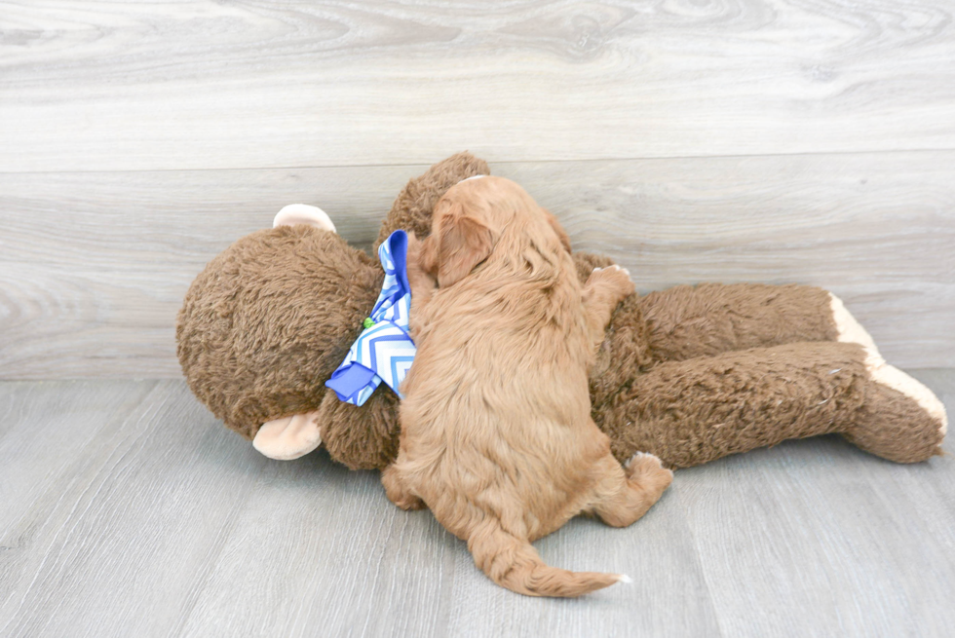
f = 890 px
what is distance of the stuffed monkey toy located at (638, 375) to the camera around 68.7 centimetres
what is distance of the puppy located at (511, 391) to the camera around 57.5 centimetres
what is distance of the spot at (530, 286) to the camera around 59.4 centimetres
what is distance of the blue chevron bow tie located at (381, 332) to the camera around 63.0 centimetres
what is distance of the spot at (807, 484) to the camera around 66.1 centimetres
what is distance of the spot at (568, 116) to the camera around 70.1 centimetres
